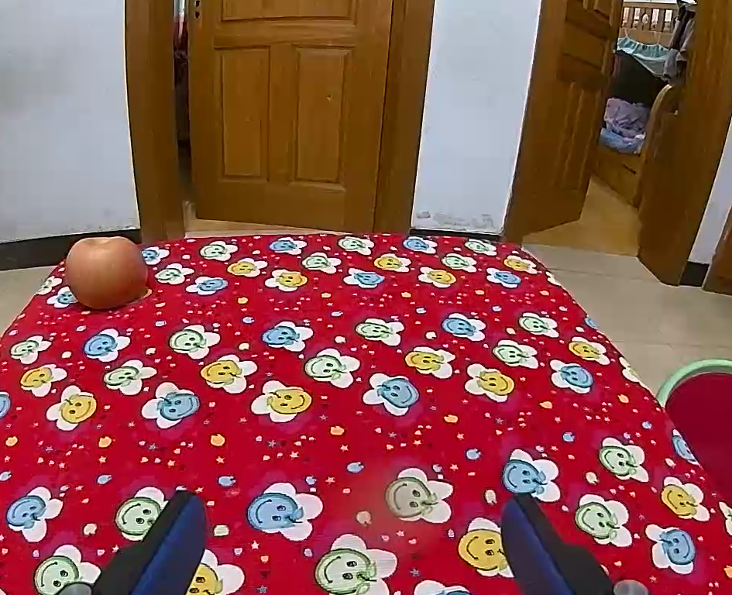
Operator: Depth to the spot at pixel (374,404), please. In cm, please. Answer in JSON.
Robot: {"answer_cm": 30}
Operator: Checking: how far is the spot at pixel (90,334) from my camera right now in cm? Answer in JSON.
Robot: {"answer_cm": 34}
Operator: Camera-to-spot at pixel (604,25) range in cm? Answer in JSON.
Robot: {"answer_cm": 181}
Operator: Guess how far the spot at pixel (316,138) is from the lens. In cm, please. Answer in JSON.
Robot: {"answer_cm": 176}
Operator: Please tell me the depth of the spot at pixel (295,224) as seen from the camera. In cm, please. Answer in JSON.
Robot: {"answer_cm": 194}
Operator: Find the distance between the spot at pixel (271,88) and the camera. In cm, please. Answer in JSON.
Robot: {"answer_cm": 168}
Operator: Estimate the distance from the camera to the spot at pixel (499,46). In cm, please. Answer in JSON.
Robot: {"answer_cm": 138}
